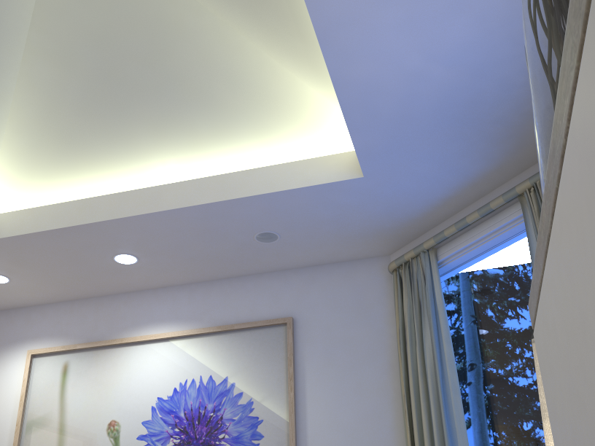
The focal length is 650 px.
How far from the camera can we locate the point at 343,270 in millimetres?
3653

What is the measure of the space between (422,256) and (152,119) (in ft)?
4.90

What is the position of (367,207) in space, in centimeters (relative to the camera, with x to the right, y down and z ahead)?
(34, -8, 315)

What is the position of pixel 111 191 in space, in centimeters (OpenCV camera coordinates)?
(-96, -16, 341)

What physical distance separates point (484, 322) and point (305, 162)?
3.68ft

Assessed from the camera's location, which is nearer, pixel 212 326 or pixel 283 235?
pixel 283 235

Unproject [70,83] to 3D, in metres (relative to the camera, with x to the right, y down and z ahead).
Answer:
(-1.07, -0.65, 3.13)

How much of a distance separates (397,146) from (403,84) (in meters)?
0.38

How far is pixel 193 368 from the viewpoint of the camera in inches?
142

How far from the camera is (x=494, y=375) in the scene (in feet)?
9.33

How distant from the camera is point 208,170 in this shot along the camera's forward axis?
3.28 meters

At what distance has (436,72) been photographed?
234 centimetres

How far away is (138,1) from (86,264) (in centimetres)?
148

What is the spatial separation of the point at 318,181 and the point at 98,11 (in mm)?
1217

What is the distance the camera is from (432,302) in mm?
3121

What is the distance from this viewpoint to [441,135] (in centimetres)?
266

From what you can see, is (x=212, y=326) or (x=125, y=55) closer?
(x=125, y=55)

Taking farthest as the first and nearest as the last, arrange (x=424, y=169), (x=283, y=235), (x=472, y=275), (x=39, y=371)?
(x=39, y=371)
(x=283, y=235)
(x=472, y=275)
(x=424, y=169)

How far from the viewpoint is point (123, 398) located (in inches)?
143

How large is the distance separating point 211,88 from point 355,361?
5.12 ft

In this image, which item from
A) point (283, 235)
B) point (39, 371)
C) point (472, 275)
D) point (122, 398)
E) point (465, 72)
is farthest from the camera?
point (39, 371)

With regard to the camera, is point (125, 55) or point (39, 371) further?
point (39, 371)

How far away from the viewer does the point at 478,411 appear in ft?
9.42
